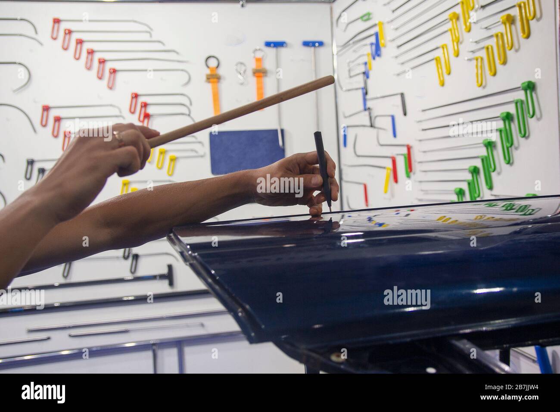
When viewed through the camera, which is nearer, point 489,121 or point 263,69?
point 489,121

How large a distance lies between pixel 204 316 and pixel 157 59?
4.73ft

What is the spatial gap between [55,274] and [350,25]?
206 centimetres

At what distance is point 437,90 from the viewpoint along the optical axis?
66.9 inches

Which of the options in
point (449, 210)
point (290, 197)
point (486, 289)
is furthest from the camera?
point (290, 197)

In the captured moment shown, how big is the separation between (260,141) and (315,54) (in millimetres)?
610

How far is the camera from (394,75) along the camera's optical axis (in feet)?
6.55

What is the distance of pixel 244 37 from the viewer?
7.87ft

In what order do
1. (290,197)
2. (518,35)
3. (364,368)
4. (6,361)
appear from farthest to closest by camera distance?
(6,361), (518,35), (290,197), (364,368)

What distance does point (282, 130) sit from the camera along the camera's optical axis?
2479 mm

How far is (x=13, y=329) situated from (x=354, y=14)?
2.44 meters

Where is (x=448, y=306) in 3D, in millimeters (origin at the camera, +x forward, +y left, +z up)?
(414, -164, -98)

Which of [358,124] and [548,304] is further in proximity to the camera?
[358,124]

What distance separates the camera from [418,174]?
1871 mm

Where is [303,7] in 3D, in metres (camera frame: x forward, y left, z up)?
(2.46, -0.14, 1.14)

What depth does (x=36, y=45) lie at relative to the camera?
7.27 ft

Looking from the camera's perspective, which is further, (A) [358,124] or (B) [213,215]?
(A) [358,124]

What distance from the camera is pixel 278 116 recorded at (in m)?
2.47

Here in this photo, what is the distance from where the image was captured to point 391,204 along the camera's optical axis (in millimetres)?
2102

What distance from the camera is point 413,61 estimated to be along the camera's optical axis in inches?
72.7

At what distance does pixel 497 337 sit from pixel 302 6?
241 cm

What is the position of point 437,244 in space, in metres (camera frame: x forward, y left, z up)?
(0.54, -0.20, -0.05)

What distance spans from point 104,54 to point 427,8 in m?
1.65
